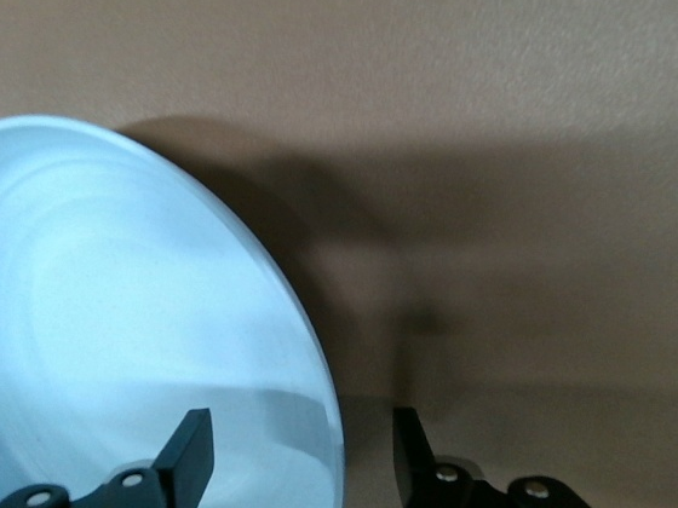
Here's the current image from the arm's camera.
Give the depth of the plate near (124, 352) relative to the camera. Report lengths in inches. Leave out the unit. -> 7.4
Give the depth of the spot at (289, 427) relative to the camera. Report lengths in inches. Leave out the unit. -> 6.6
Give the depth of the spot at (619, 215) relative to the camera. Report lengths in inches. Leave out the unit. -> 4.8
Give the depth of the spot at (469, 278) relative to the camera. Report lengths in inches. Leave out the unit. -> 5.5
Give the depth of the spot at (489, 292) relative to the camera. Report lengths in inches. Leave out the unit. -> 5.4
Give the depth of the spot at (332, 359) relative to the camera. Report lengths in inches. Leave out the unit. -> 6.4
